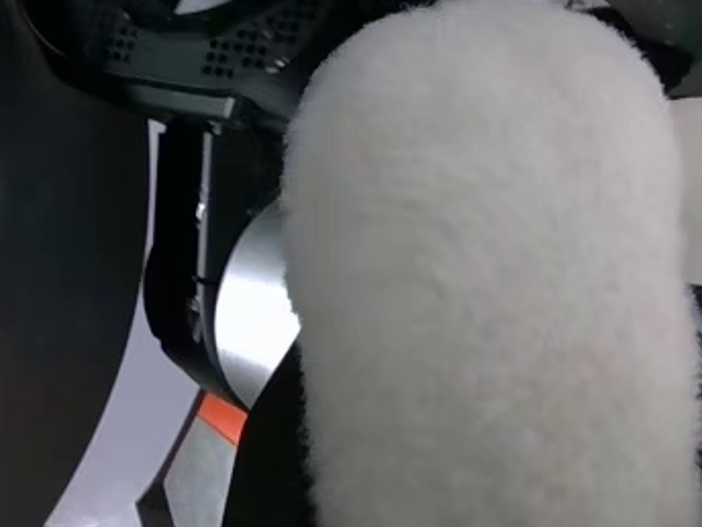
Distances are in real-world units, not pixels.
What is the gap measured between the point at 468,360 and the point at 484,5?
3.2cm

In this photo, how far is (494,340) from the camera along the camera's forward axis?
0.06 m

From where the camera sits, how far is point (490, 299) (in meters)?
0.06

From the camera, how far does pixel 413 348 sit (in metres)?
0.06

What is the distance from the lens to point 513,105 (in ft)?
0.20

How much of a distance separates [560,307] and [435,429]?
13 mm

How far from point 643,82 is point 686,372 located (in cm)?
2.5

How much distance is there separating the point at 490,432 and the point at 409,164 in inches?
0.83

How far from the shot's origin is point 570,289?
62mm

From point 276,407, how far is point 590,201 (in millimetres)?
33

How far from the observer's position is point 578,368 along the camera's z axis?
6.2cm

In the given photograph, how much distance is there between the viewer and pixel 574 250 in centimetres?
6.2

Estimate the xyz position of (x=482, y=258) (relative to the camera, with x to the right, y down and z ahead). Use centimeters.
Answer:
(1.0, 0.0, 6.1)

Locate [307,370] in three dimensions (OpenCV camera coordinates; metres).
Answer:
(-0.004, 0.009, 0.069)

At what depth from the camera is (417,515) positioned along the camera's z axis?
0.204 feet

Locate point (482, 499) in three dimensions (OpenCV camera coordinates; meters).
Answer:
(0.010, 0.017, 0.061)

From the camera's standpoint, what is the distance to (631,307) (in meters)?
0.06
